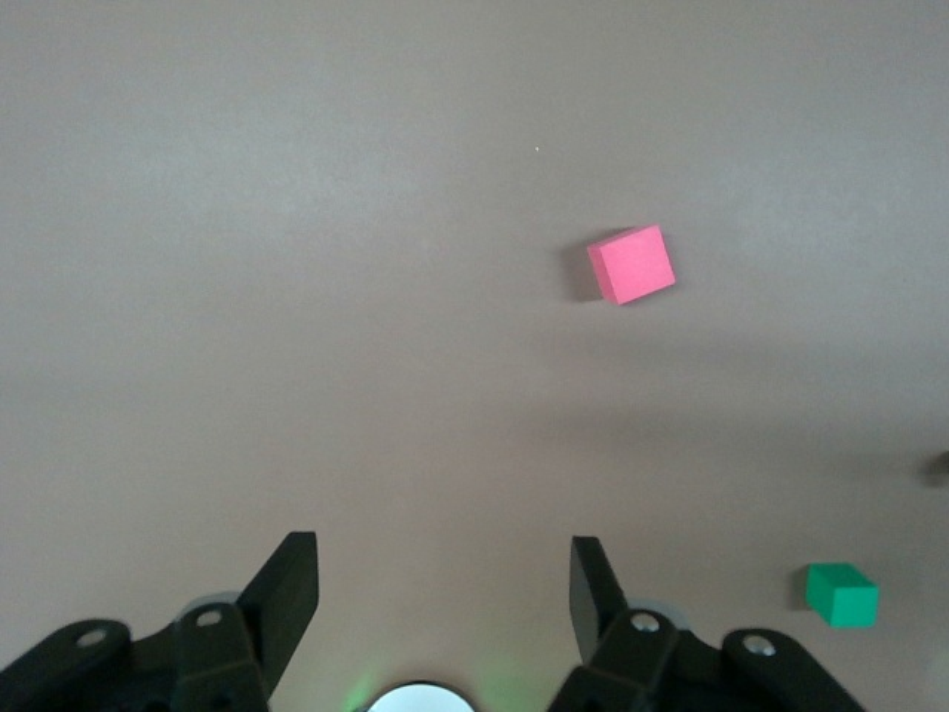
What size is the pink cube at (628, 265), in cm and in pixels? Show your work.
Real span ≈ 7.0 cm
Edge pixels: (596, 277), (666, 253)
Span in pixels = √((666 − 596)² + (277 − 253)²) = 74 px
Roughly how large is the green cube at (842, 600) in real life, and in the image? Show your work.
Real span ≈ 6.9 cm
Edge pixels: (842, 564), (842, 626)
Span in pixels = 626 − 564 = 62 px
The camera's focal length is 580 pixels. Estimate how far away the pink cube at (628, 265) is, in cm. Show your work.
Distance from the camera = focal length × real span / span in pixels = 580 × 7.0 / 74 = 54.9 cm
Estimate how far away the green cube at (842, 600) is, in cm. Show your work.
Distance from the camera = focal length × real span / span in pixels = 580 × 6.9 / 62 = 64.5 cm
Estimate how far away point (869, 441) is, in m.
0.65
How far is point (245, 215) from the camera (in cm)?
58.9
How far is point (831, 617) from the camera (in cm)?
64.4
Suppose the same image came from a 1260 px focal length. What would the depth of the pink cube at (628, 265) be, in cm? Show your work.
Distance from the camera = focal length × real span / span in pixels = 1260 × 7.0 / 74 = 119.2 cm
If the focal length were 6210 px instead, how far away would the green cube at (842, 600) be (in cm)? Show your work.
Distance from the camera = focal length × real span / span in pixels = 6210 × 6.9 / 62 = 691.1 cm
